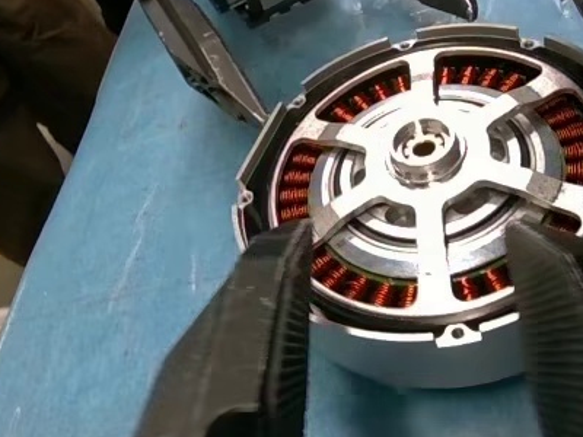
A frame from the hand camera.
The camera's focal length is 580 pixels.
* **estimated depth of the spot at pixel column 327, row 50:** 21.8 cm
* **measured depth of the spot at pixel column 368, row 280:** 11.3 cm
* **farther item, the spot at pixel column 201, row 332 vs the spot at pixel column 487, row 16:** the spot at pixel column 487, row 16
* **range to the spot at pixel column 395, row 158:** 12.8 cm
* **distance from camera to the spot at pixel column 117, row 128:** 23.6 cm
